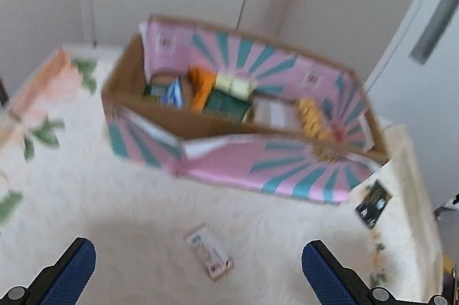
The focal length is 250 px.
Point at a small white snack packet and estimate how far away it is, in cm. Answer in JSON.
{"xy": [210, 258], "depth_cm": 24.0}
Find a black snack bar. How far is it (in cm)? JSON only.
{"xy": [373, 203], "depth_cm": 30.2}
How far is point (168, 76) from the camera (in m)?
0.36
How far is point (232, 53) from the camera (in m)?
0.33
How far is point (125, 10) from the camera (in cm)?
100.9
